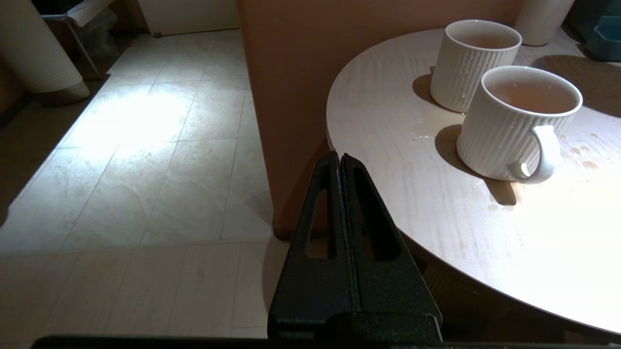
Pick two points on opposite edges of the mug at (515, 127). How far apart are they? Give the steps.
Actual size ≈ 12.5 cm
Edges: (494, 179), (540, 69)
Apparent size = √((540 - 494)² + (179 - 69)²) = 119 px
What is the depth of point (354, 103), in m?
0.46
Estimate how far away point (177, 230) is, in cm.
125.2
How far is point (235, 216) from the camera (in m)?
1.28
